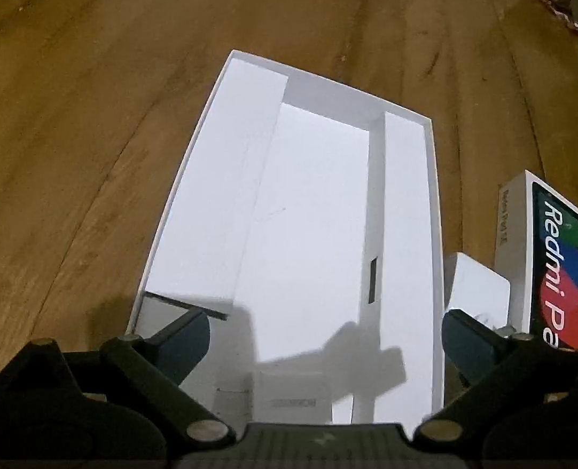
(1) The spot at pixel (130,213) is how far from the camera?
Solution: 9.3 in.
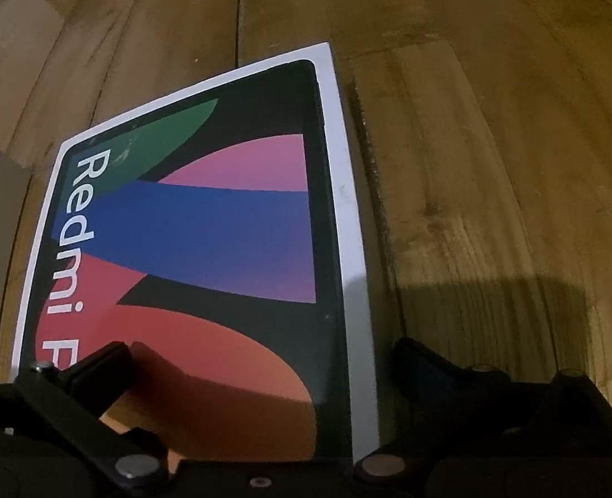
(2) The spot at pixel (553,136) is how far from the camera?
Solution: 6.7 in.
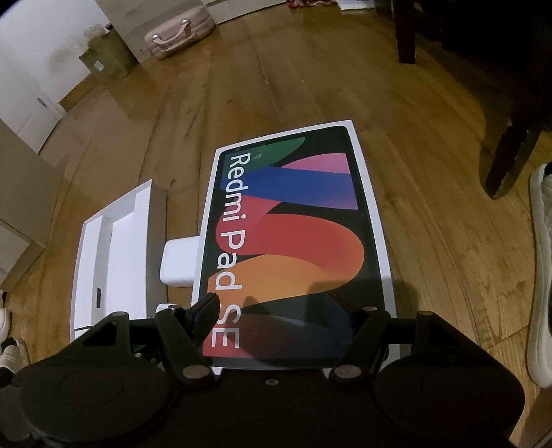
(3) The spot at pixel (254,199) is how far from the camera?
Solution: 10.0 in.
